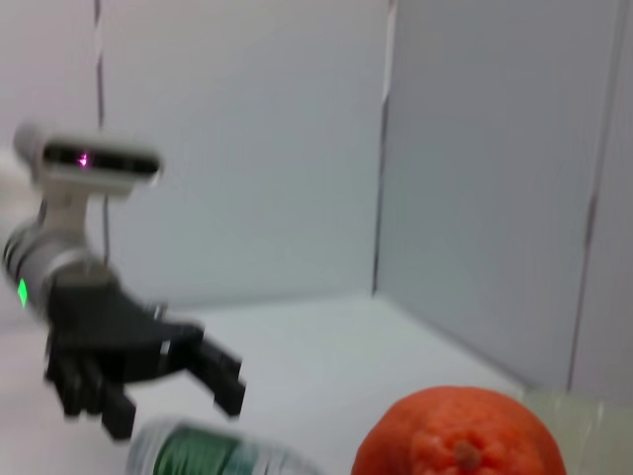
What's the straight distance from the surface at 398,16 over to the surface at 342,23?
0.079m

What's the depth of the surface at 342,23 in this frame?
0.861m

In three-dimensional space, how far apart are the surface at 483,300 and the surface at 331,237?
0.283m

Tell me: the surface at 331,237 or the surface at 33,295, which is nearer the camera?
the surface at 33,295

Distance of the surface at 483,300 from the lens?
0.726m

